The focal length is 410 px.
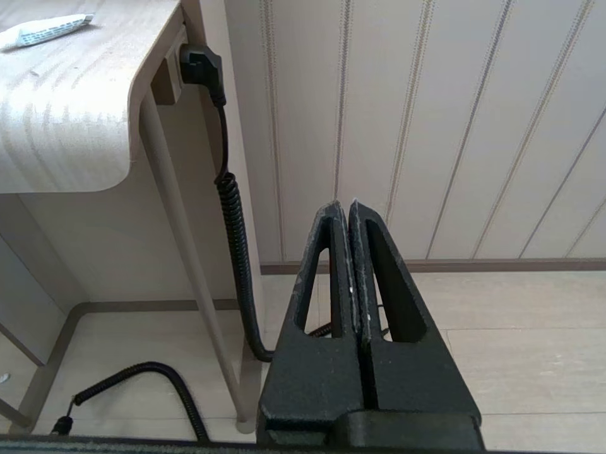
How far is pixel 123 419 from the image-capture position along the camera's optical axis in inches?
37.85

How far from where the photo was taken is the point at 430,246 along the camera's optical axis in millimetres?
1062

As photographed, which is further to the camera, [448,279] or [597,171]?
[448,279]

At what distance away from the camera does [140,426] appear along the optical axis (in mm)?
948

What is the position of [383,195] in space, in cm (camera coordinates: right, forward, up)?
(18.4, 92.6, 7.3)

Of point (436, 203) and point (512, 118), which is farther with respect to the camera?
point (436, 203)

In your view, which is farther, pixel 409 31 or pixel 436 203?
pixel 436 203

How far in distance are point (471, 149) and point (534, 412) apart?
23.15 inches

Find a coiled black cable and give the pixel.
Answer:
(233, 239)

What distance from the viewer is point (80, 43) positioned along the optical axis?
29.9cm

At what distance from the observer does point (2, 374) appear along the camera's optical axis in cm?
105.4

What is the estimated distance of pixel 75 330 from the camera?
111.5 centimetres

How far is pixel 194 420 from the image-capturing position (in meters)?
0.929

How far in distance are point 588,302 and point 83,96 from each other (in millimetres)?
1198

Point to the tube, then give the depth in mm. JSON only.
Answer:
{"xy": [41, 31], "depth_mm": 296}

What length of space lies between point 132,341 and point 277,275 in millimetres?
423

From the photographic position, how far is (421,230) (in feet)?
3.329

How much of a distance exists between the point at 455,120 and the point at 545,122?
17.3 centimetres

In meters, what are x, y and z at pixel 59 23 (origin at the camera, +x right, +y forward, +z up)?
(-0.181, 0.304, 0.151)
